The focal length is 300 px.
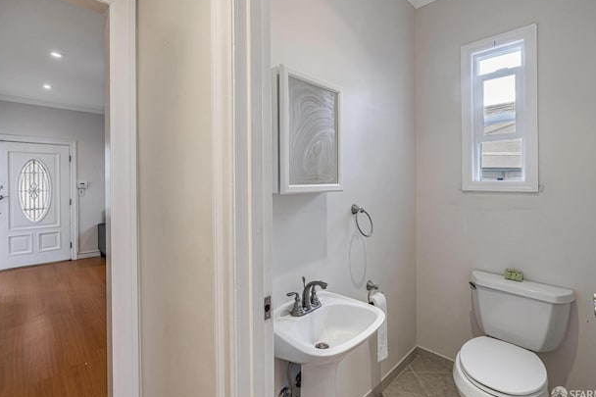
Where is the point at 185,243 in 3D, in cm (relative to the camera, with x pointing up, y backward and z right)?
(-14, -95, -35)

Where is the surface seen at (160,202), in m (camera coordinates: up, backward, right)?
(-0.01, -1.10, -0.50)

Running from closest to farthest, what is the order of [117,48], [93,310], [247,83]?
[247,83], [117,48], [93,310]

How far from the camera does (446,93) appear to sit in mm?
2172

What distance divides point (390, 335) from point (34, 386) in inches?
97.4

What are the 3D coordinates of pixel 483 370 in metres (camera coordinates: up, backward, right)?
(-0.85, -1.47, 0.92)

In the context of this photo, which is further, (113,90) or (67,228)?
(67,228)

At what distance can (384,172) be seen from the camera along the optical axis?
2020 mm

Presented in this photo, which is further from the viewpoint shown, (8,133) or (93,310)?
(8,133)

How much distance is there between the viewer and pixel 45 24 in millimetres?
2555

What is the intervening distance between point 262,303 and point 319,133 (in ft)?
2.73

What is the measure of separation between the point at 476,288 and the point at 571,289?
477mm

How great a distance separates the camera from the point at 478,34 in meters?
2.03

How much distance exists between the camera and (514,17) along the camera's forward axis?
74.3 inches

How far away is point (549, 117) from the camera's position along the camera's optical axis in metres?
1.77

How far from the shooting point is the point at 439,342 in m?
2.28

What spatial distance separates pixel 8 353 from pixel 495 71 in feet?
14.1

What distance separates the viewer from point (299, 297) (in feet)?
4.49

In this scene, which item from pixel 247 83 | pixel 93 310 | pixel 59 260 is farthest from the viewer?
pixel 59 260

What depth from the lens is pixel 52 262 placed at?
515 centimetres

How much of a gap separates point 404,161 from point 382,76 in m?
0.63

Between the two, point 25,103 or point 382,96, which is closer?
point 382,96

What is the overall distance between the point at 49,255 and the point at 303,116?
5.79 m
